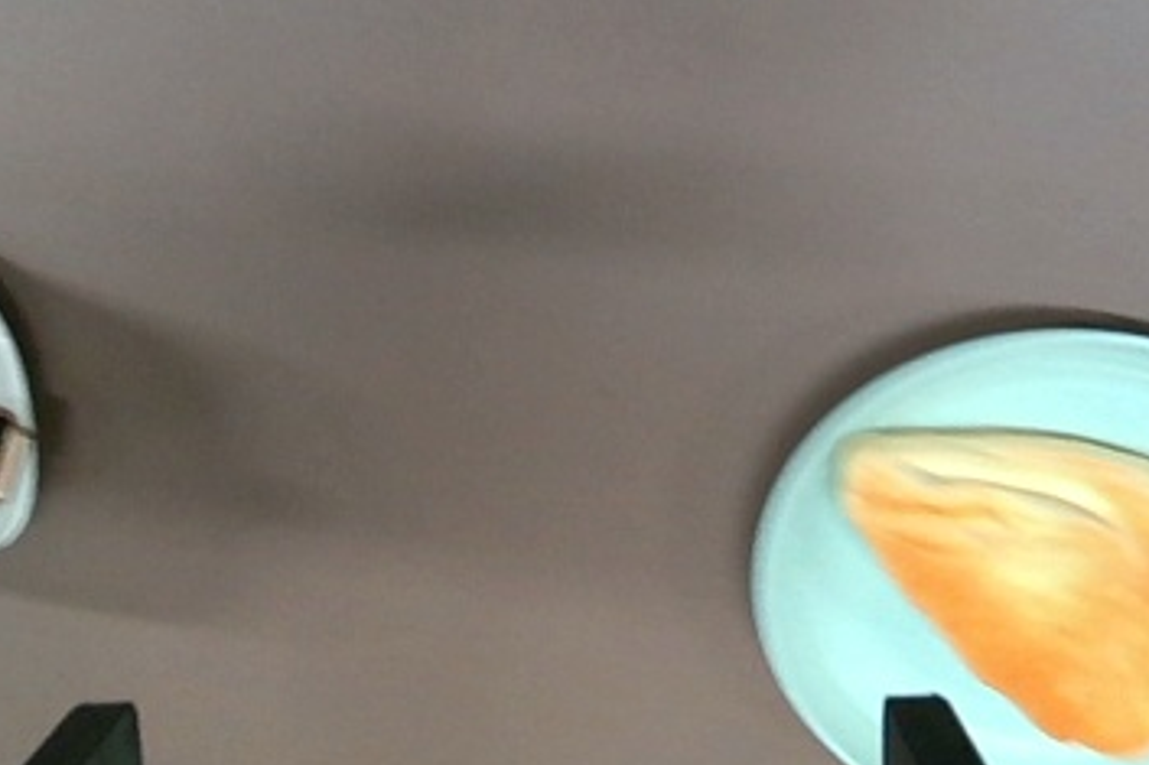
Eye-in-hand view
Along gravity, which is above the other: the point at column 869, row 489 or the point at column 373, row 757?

Of the point at column 869, row 489 and the point at column 373, row 757, the point at column 869, row 489 is higher.

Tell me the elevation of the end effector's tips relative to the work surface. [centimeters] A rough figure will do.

The fingertips are 27 centimetres off the work surface.

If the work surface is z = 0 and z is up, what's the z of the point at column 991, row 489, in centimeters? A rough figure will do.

Measured up from the work surface, the point at column 991, row 489 is at 3 centimetres.

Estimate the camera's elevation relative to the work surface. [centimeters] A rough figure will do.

The camera is 39 centimetres above the work surface.

